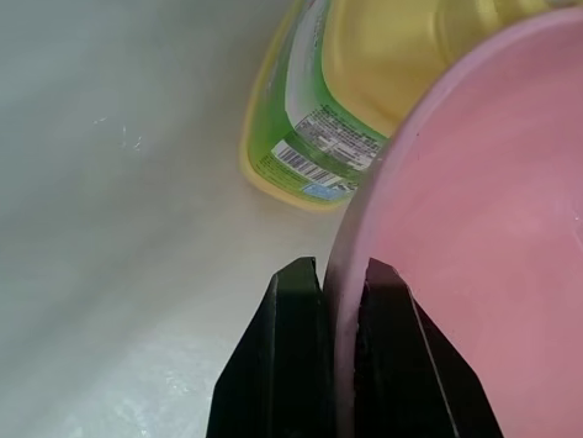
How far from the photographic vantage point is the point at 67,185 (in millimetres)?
222

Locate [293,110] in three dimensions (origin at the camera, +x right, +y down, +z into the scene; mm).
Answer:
(1, -38, 171)

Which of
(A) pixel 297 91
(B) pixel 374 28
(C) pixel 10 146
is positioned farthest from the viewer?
(C) pixel 10 146

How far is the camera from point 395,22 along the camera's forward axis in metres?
0.129

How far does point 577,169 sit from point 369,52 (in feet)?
0.213

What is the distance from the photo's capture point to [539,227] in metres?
0.134

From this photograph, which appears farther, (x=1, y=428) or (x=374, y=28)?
(x=1, y=428)

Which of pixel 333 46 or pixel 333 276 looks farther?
pixel 333 46

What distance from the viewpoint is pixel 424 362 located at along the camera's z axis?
0.063 metres

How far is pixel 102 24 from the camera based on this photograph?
9.37 inches

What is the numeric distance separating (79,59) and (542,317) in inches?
8.75

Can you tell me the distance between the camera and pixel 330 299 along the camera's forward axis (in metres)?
0.072

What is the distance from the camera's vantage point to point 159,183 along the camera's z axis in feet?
0.771

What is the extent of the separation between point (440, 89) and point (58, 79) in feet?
0.680

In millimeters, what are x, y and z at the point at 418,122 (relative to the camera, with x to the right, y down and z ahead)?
(19, -14, 72)

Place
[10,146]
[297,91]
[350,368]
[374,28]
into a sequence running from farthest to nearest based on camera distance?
[10,146], [297,91], [374,28], [350,368]

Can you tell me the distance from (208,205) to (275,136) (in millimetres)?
65

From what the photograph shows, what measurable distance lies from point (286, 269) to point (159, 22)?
0.210m

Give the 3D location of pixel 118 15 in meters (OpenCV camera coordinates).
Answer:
(-0.084, -0.099, 0.241)

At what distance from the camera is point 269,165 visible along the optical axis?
21.0cm

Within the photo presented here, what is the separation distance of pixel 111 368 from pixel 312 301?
180 mm

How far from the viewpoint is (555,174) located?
0.423 feet

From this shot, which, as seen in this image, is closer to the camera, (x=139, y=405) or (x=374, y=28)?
(x=374, y=28)
